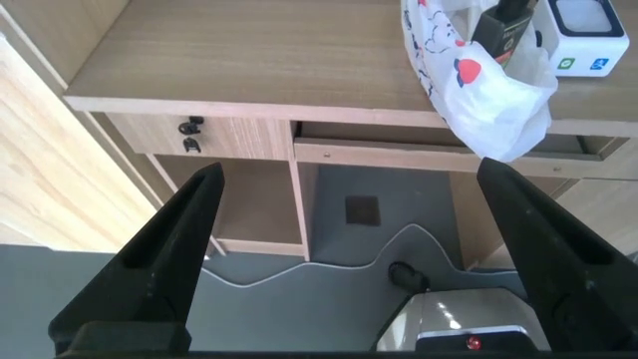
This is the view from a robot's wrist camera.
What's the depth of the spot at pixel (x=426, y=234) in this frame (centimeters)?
109.0 cm.
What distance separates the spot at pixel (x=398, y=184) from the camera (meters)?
1.188 m.
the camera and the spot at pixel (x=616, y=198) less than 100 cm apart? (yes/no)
Yes.
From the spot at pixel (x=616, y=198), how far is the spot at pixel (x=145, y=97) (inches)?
32.8 in.
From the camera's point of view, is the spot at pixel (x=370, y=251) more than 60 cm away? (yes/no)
Yes.
